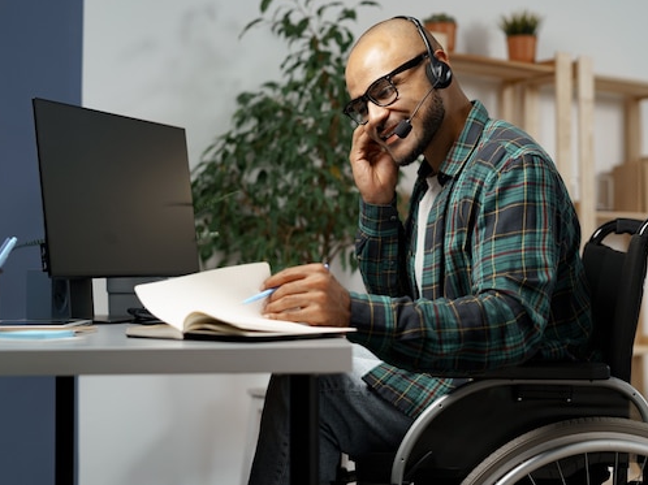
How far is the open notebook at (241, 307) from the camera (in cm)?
112.0
